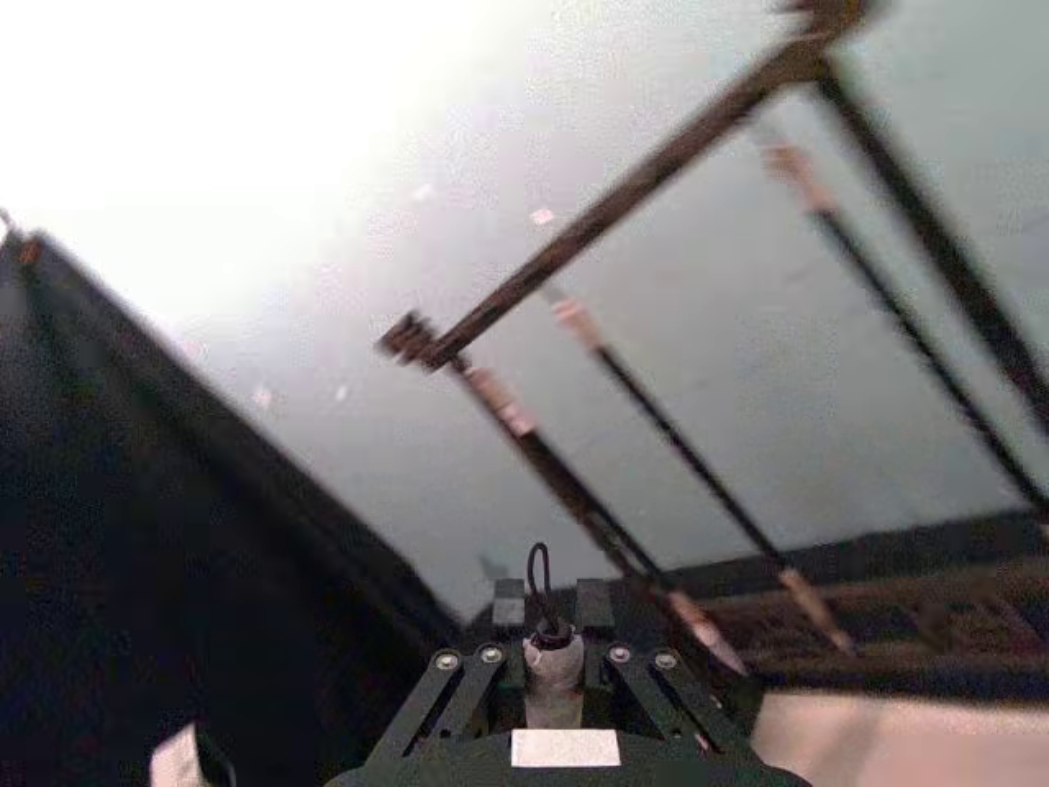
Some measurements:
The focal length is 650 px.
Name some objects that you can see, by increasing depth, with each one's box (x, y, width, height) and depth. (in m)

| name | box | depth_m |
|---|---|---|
| dark metal bed frame | [380, 0, 669, 662] | 0.204 |
| black curtain | [0, 234, 457, 553] | 0.867 |

